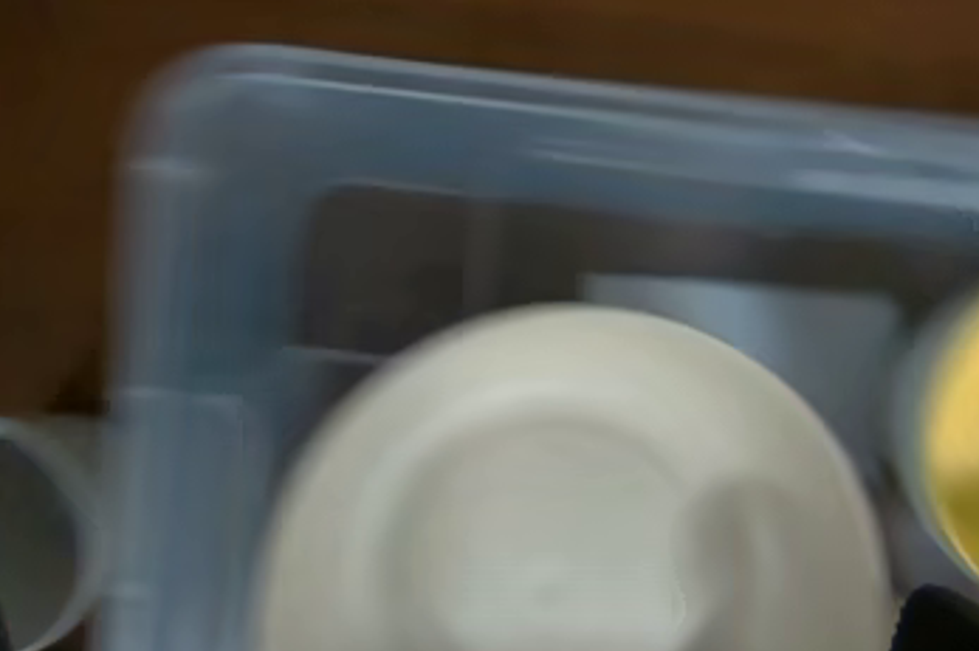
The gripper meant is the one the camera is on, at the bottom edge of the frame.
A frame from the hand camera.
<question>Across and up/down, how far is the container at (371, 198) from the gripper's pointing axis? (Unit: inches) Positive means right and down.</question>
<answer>(-1.5, 1.7)</answer>
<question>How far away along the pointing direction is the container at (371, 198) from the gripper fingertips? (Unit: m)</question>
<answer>0.273</answer>
